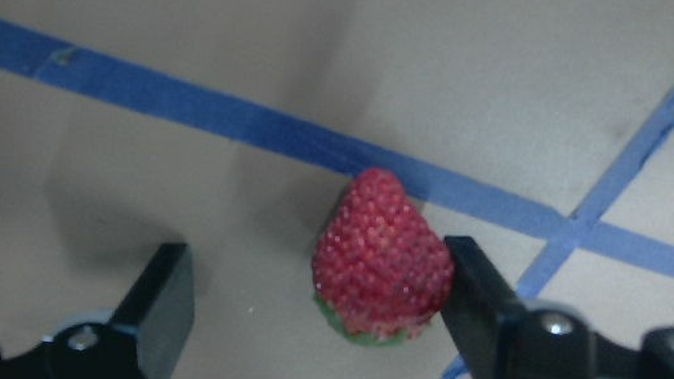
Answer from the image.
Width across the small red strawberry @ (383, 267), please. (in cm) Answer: 3.0 centimeters
